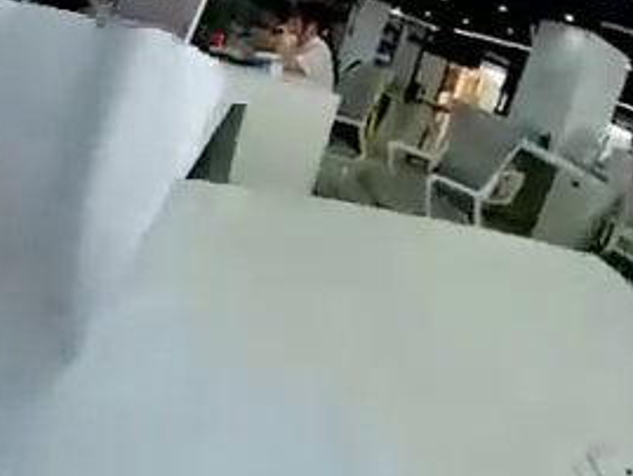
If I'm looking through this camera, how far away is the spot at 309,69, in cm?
245.0
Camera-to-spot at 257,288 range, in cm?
40.4
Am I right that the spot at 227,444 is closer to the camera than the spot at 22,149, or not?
nope
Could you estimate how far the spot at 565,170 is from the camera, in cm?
318.0
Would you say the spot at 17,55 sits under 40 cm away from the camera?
yep
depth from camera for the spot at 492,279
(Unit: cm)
59.8
